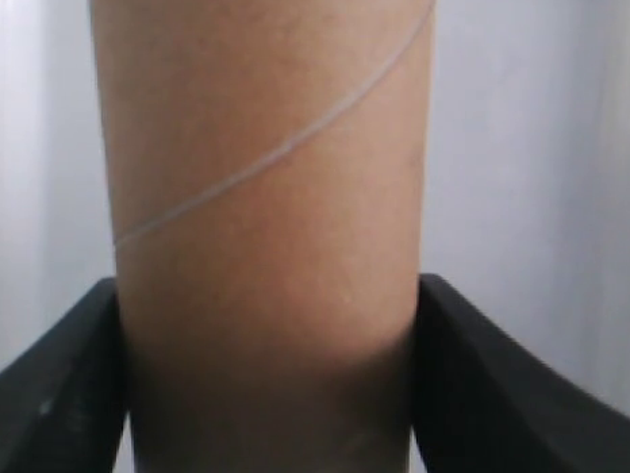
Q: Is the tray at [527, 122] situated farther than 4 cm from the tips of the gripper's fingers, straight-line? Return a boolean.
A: True
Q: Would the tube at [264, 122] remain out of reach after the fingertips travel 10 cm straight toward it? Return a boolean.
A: False
